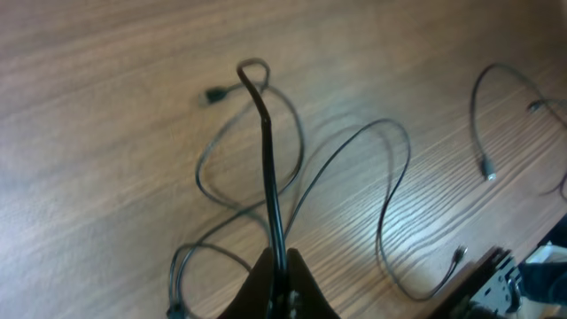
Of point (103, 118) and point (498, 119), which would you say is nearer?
point (103, 118)

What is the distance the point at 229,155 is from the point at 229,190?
0.125 ft

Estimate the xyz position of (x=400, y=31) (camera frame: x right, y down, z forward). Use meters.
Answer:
(0.165, -0.183, 0.407)

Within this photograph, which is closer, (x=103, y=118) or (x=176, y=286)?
(x=103, y=118)

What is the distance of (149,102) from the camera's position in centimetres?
28.0

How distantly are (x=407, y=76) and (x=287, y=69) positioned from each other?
0.188 meters

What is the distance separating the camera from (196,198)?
29.7 centimetres

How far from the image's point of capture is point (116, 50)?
26.9 centimetres

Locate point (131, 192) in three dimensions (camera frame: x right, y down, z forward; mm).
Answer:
(-146, 31, 273)

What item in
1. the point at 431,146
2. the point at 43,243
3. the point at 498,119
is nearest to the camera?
the point at 43,243

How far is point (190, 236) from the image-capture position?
29.4cm

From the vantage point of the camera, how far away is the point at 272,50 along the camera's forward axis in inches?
13.02

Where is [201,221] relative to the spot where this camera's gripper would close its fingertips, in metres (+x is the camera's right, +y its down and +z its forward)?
(-0.085, 0.031, 0.203)

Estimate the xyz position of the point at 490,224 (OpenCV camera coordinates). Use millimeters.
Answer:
(350, 110, 482)

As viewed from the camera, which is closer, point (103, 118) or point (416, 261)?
point (103, 118)

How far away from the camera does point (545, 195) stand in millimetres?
548

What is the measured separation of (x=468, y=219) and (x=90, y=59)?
0.549 meters

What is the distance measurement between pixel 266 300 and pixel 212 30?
304 millimetres

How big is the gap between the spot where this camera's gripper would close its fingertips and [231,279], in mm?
242

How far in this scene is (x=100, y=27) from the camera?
0.866 feet

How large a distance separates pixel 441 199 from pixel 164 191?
39.2cm

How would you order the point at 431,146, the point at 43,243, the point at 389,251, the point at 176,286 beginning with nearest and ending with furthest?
the point at 43,243
the point at 176,286
the point at 389,251
the point at 431,146

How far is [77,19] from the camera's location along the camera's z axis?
0.257 m

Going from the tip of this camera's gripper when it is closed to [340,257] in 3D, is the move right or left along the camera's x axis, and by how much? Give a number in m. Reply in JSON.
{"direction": "right", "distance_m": 0.073}

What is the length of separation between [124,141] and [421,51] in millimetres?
411

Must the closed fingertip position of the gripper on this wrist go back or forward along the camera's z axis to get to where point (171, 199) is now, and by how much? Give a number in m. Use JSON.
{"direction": "forward", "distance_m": 0.192}

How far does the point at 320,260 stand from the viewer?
0.353 m
